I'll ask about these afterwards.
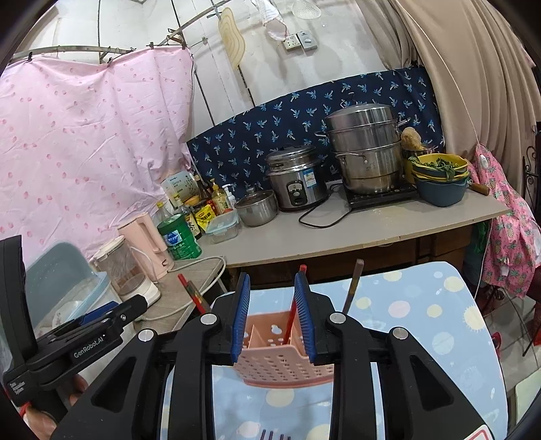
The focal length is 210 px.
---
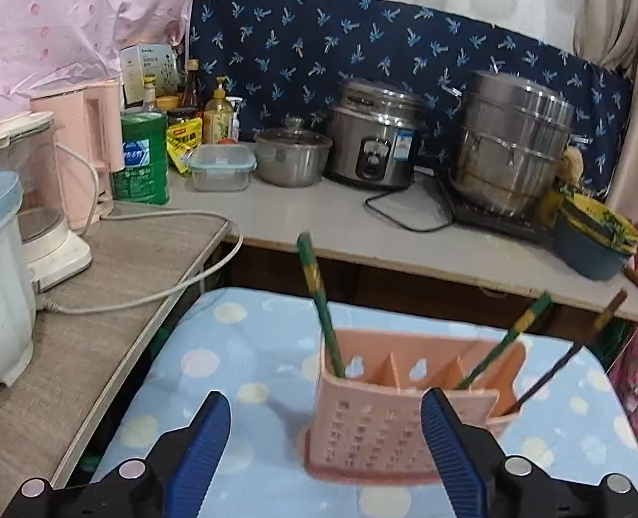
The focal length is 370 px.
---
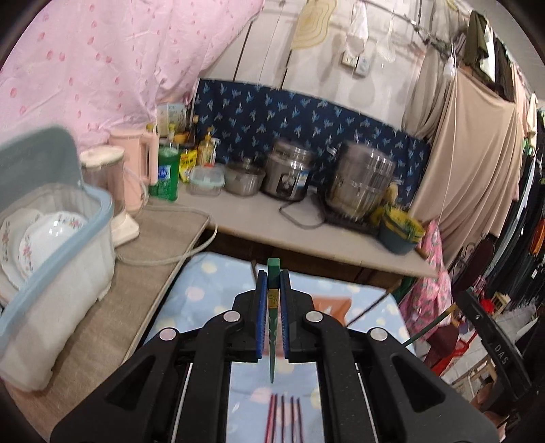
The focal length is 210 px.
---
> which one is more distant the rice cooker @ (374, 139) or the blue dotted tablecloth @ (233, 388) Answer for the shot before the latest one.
The rice cooker.
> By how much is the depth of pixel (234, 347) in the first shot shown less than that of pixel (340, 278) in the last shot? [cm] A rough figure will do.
85 cm.
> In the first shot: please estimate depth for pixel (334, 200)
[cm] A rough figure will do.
90 cm.
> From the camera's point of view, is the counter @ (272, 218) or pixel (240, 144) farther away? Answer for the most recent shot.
Pixel (240, 144).
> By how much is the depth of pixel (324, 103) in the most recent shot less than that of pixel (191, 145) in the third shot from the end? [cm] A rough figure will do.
18 cm.
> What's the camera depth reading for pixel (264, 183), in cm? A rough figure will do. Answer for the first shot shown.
121 cm.
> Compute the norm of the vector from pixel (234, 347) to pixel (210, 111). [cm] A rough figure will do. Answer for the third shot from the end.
136 cm.
